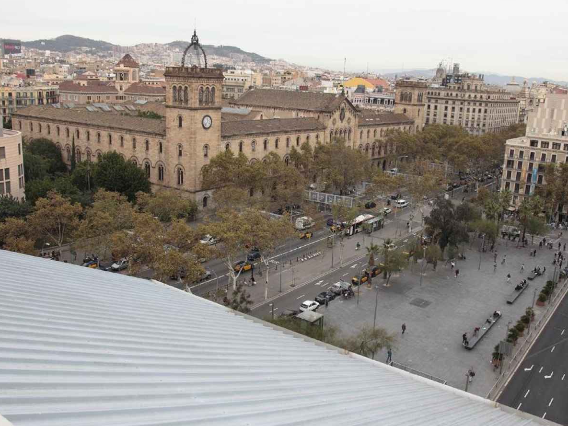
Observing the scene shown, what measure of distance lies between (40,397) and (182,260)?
3334 cm

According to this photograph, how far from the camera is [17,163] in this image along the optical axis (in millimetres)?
63262

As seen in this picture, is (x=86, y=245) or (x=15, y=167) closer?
(x=86, y=245)

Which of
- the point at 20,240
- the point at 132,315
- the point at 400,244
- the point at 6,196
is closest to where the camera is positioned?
the point at 132,315

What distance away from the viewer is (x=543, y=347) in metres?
44.7

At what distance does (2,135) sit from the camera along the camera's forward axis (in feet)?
201

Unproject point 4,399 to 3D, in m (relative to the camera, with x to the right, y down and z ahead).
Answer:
(-4.31, 2.89, 8.63)

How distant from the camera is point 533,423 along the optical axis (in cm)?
1723

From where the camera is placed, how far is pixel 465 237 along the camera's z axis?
61851 mm

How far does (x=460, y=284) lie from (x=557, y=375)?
59.8 ft

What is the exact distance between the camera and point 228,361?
1542 cm

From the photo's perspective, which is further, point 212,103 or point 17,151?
point 212,103

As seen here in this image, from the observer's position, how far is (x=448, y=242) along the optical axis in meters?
62.6

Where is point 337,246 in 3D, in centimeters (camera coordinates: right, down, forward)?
(679, 417, 6897)

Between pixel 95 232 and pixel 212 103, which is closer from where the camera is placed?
pixel 95 232

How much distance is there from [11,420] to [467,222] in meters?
64.7

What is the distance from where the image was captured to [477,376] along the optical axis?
1552 inches

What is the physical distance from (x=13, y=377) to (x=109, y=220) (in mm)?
42828

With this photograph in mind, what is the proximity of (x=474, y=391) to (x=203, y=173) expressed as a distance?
49.8 m

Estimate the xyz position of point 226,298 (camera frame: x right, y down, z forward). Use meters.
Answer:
(-4.51, 6.77, 43.48)

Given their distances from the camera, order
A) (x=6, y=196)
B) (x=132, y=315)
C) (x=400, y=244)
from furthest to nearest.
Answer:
(x=400, y=244)
(x=6, y=196)
(x=132, y=315)

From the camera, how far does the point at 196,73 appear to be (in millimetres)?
75488

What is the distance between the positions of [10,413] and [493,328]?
149ft
